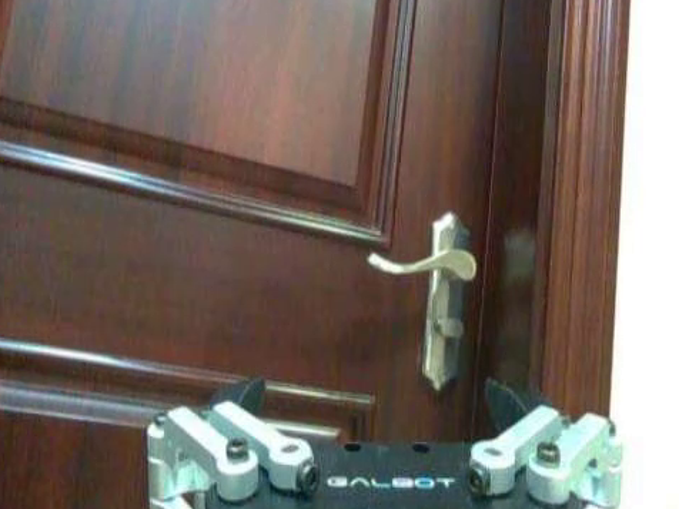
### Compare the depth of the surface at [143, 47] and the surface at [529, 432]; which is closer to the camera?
the surface at [529, 432]

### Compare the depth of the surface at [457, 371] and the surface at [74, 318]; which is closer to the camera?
the surface at [74, 318]

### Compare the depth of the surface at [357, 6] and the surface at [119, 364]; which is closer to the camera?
the surface at [119, 364]

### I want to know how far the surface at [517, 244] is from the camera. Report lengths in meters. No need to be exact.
0.48 metres

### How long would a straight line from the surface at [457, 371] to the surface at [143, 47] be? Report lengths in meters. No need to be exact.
0.42 metres

